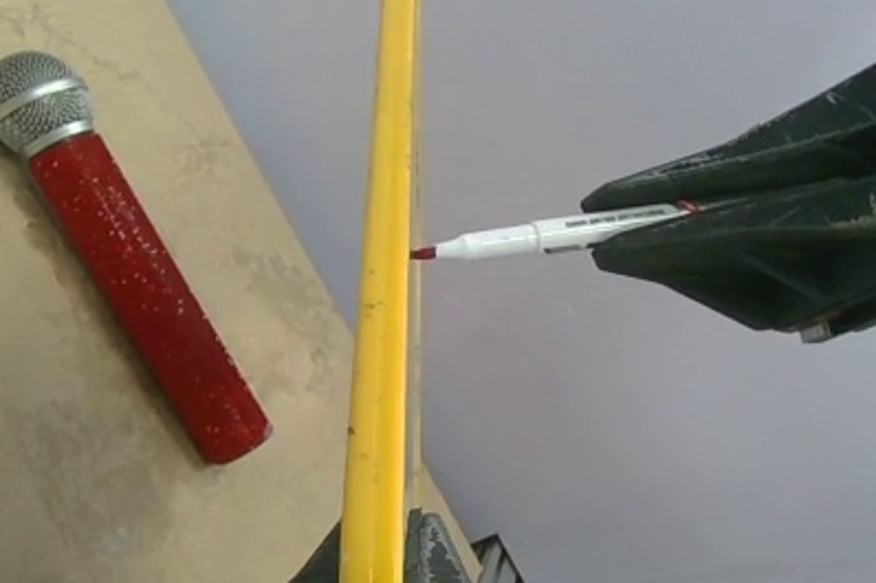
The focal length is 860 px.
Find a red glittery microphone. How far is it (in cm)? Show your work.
Location: (38, 95)
Edge pixels: (7, 58), (256, 445)
Apparent size = sqrt((256 - 7)^2 + (445 - 58)^2) = 460 px
Real size ≈ 22.6 cm
Depth = focal length * real size / apparent size = 860 * 22.6 / 460 = 42.3 cm
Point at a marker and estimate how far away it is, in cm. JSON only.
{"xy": [575, 232], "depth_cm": 24.5}
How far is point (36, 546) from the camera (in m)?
0.35
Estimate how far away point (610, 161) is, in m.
0.69
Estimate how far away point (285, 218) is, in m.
0.72
